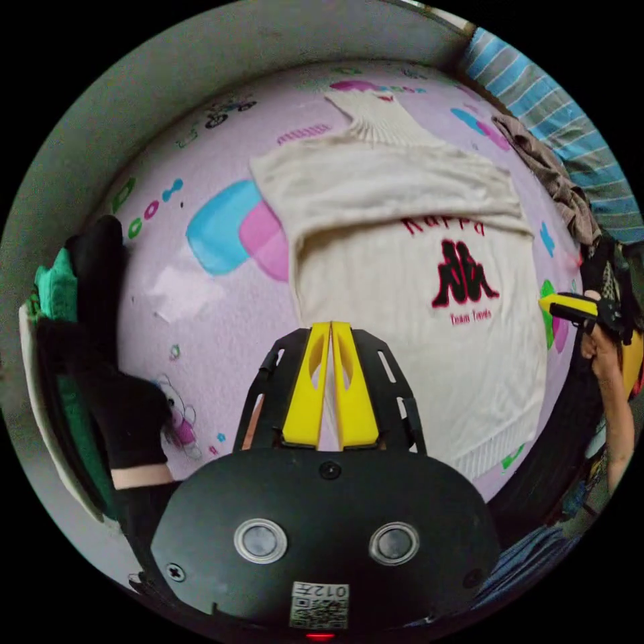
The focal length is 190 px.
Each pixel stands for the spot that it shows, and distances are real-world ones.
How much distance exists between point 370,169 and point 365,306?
0.172 m

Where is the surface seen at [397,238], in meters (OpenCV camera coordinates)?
(0.076, -0.093, 0.178)

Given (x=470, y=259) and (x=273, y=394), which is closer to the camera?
(x=273, y=394)

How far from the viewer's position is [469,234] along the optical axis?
0.178m

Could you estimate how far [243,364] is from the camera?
0.183 meters

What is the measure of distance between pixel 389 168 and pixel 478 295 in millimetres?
190

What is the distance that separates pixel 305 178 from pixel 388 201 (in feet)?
0.330

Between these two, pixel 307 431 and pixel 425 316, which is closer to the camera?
pixel 307 431

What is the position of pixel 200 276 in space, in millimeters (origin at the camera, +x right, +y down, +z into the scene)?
(-142, -57, 183)

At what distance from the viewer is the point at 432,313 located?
178 millimetres

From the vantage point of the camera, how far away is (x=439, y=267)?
178mm

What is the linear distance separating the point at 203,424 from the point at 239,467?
200mm

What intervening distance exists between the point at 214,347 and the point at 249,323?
0.050 meters

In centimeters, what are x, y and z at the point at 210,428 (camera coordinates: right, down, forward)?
(-13.8, 12.3, 18.3)

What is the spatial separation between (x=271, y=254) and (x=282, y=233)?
26 millimetres

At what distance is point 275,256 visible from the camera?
0.599 ft

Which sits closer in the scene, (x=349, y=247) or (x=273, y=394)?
(x=273, y=394)

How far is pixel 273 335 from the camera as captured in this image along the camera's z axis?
182 millimetres

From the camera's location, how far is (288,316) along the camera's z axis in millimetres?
182

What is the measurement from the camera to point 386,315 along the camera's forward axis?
17.8 centimetres

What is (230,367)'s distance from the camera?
0.183 m
